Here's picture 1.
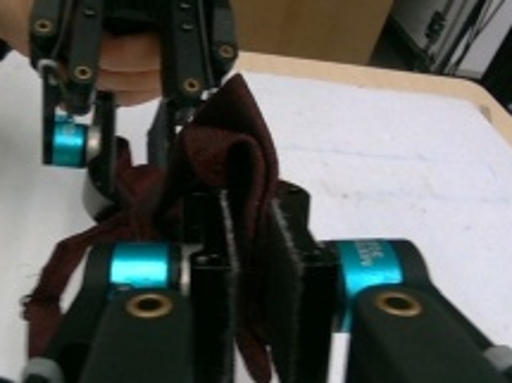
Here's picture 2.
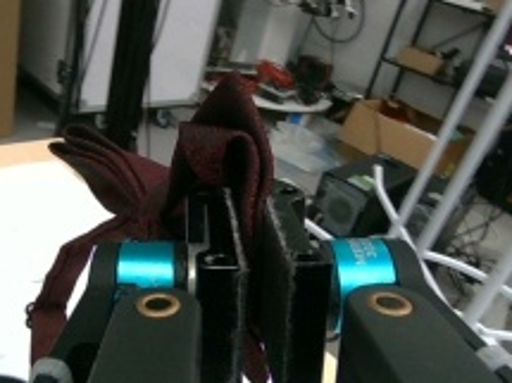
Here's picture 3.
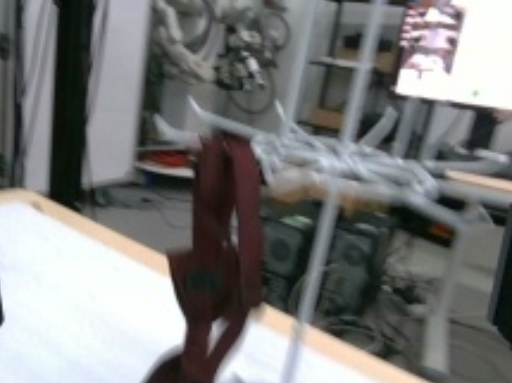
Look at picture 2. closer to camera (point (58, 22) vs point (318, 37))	point (58, 22)
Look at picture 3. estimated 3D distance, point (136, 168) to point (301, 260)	161.8 cm
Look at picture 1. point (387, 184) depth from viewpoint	45.4 cm
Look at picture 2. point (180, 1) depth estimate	243.1 cm
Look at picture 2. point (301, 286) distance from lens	8.3 cm
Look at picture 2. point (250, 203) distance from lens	10.4 cm
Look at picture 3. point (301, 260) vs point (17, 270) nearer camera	point (17, 270)
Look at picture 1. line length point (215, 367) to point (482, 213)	41.9 cm
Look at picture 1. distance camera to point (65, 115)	19.2 cm
